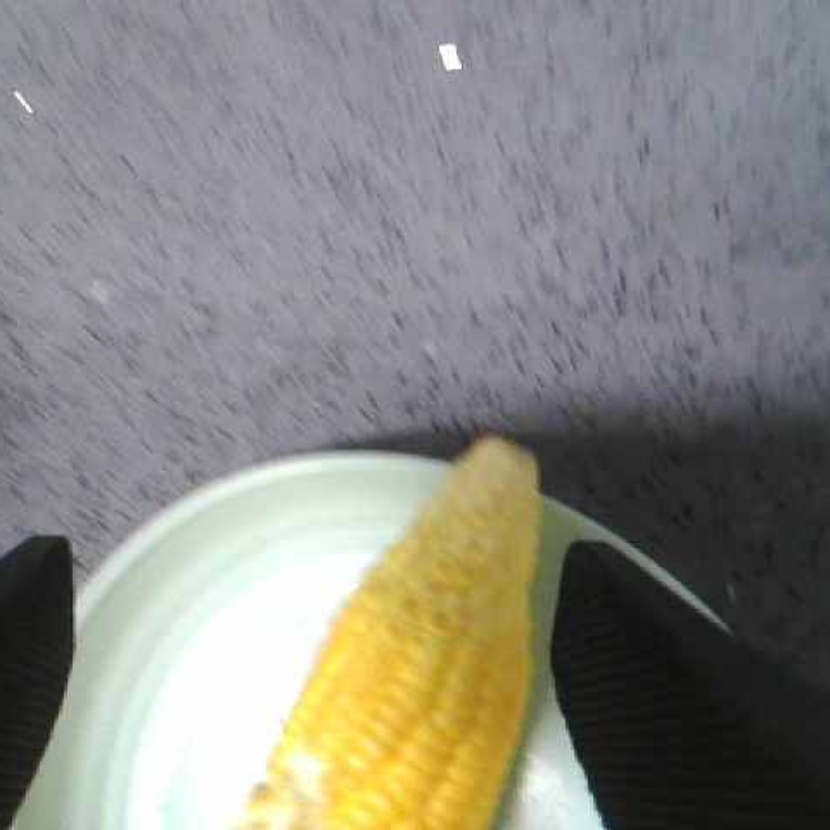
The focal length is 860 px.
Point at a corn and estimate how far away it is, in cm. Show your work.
Position in the image: (403, 725)
Edge pixels: (336, 619), (522, 708)
Span in pixels = sqrt((522 - 336)^2 + (708 - 619)^2) = 206 px
Actual span: about 3.9 cm
Distance from the camera = focal length * actual span / span in pixels = 860 * 3.9 / 206 = 16.3 cm
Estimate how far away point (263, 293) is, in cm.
23.8
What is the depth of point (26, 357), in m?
0.271
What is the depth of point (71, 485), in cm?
25.7
